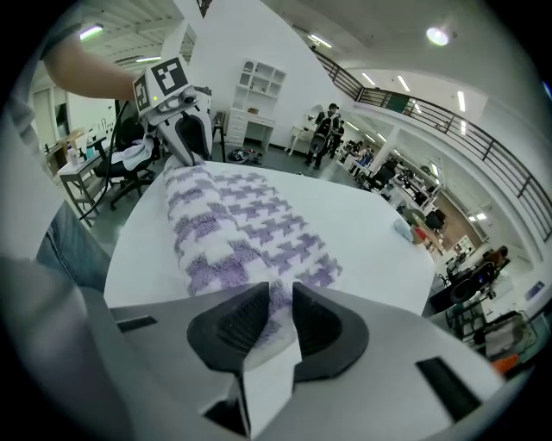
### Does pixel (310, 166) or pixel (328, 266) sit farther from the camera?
Pixel (310, 166) is more distant.

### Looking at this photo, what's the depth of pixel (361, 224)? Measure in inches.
The depth is 15.4 in.

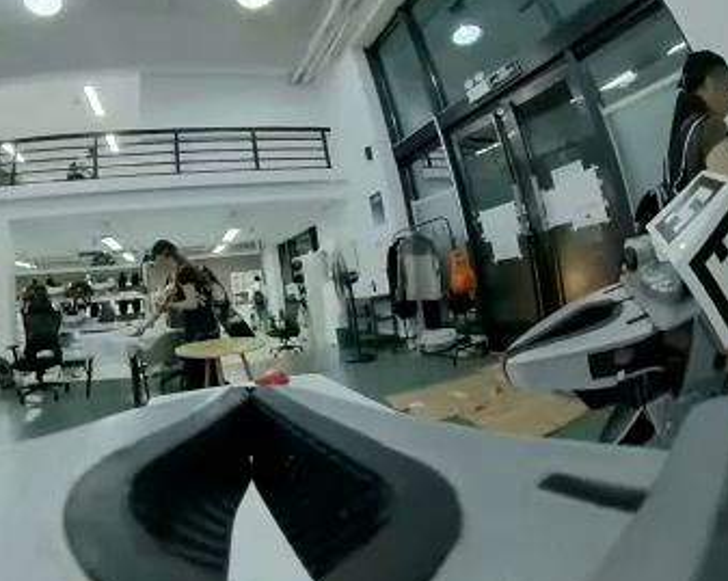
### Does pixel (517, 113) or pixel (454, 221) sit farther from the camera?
Pixel (454, 221) is more distant.

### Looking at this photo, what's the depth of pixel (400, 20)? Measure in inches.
The depth is 152.6 in.

